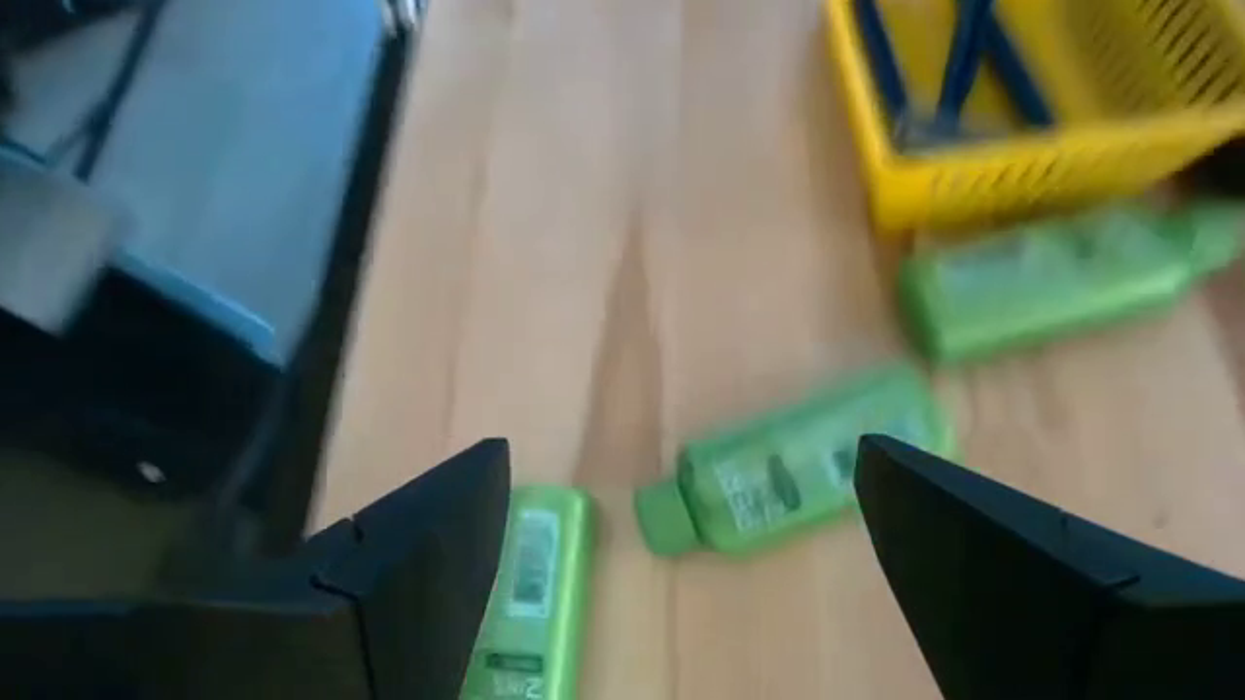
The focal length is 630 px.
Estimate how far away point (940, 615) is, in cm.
8.2
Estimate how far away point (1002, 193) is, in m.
0.204
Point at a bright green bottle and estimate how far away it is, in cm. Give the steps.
Position in the image: (1061, 275)
Edge pixels: (1060, 219), (1089, 328)
Apparent size = sqrt((1089 - 1060)^2 + (328 - 219)^2) = 113 px
Real size ≈ 3.6 cm
Depth = focal length * real size / apparent size = 630 * 3.6 / 113 = 20.1 cm
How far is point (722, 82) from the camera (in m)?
0.282
